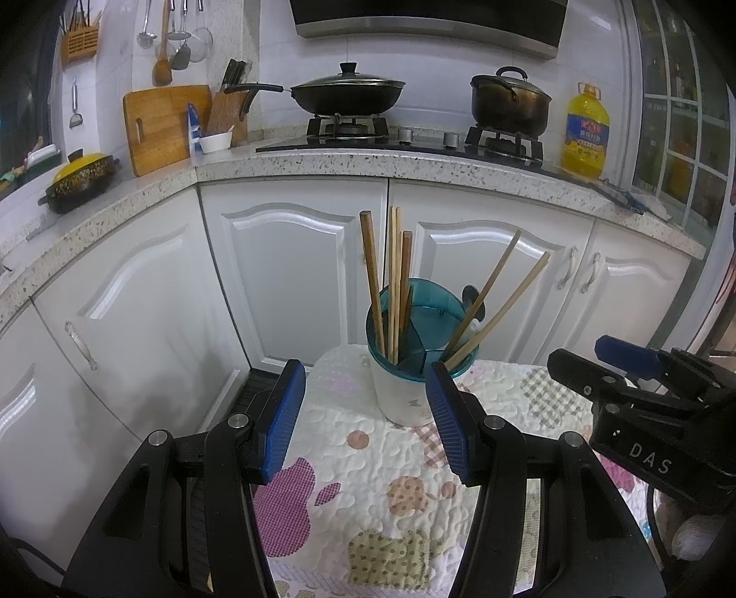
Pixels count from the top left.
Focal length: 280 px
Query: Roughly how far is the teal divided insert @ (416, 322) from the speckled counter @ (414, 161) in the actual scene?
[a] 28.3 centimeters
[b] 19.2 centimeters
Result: [a]
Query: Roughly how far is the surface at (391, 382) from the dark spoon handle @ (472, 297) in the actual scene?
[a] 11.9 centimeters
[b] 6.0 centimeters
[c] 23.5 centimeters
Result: [a]
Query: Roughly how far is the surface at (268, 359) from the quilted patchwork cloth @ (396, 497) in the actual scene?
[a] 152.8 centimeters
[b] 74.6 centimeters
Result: [b]
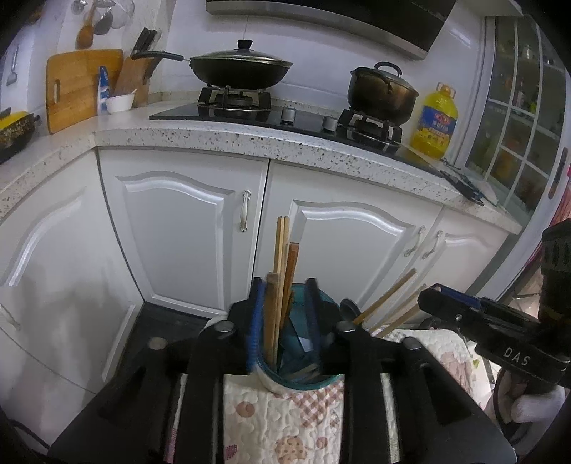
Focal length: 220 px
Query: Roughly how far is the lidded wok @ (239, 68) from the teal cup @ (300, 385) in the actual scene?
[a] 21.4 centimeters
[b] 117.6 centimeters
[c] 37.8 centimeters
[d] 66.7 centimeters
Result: [d]
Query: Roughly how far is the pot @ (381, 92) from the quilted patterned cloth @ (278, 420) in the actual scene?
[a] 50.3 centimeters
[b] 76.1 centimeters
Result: [b]
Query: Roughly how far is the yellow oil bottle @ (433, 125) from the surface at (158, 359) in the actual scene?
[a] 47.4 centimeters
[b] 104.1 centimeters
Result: [b]
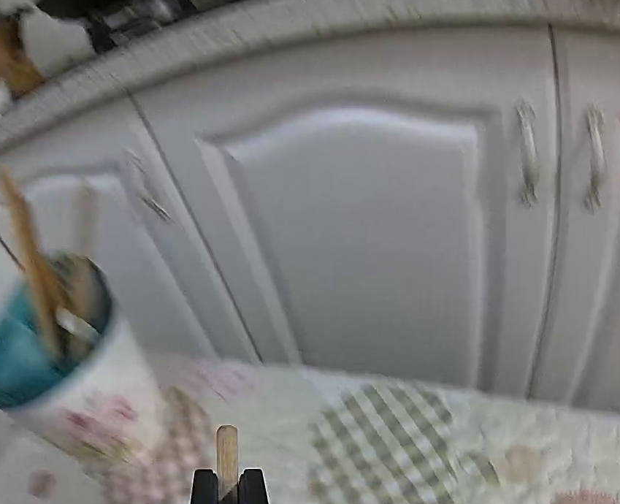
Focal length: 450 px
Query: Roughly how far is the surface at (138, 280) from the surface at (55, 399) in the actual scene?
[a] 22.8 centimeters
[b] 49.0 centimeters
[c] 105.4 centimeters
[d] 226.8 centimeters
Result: [b]
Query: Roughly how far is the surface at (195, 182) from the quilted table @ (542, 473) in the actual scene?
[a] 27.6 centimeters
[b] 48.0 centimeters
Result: [b]
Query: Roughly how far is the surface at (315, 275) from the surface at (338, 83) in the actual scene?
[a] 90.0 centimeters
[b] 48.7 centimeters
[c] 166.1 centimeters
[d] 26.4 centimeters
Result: [d]
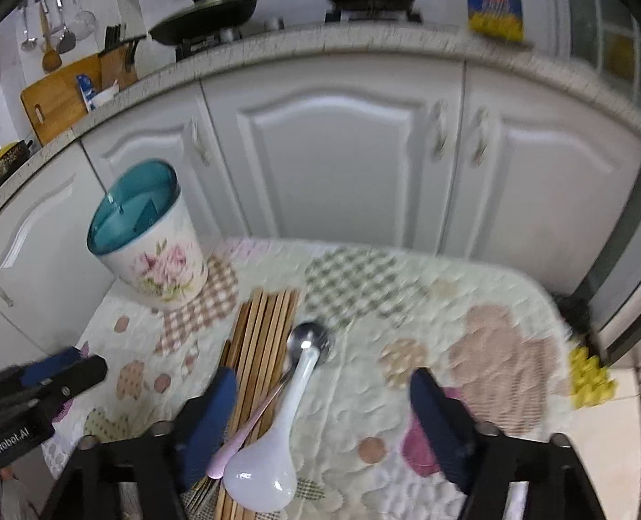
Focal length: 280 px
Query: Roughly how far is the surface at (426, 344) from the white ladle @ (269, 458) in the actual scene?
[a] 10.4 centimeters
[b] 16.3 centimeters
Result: [b]
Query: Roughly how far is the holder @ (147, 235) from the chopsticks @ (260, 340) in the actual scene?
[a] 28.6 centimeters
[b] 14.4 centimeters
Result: [b]
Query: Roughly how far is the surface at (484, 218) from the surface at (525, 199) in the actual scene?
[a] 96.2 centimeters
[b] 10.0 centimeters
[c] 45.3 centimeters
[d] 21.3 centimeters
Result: [b]
